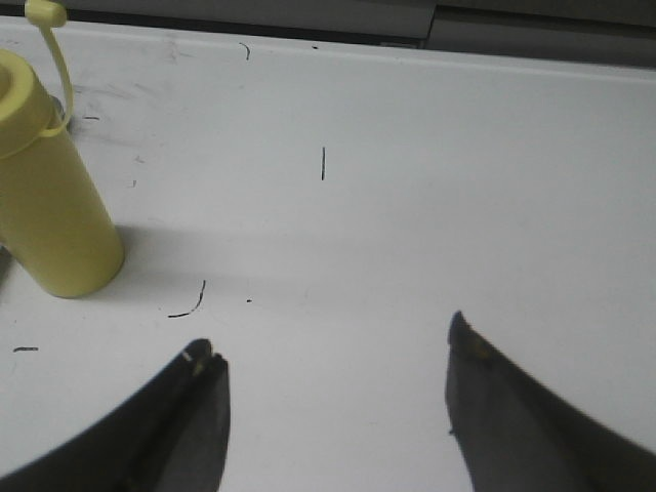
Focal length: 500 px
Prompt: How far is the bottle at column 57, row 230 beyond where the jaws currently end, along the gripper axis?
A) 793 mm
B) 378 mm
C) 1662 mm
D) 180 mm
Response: D)

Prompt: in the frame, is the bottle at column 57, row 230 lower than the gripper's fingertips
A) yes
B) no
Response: B)

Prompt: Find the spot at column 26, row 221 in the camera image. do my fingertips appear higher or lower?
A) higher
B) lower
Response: B)

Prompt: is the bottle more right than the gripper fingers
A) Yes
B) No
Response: B)

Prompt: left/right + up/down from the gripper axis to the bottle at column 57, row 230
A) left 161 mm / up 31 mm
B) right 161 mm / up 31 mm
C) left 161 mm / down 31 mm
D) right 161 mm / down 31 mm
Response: C)

